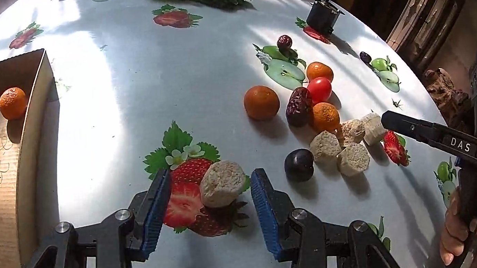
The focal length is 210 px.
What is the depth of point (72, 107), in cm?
16.7
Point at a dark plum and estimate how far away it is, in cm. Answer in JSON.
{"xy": [299, 164], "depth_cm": 14.7}
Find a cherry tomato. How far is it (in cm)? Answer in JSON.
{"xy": [319, 90], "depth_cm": 20.1}
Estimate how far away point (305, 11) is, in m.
0.42
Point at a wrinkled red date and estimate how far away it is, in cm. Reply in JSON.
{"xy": [298, 107], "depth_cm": 17.9}
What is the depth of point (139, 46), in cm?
23.2
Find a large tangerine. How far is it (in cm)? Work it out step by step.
Pixel: (261, 102)
Opposite edges: (261, 85), (261, 121)
Apparent size = 121 − 85 = 36 px
True size ≈ 3.2 cm
Depth = focal length × true size / apparent size = 210 × 3.2 / 36 = 18.7 cm
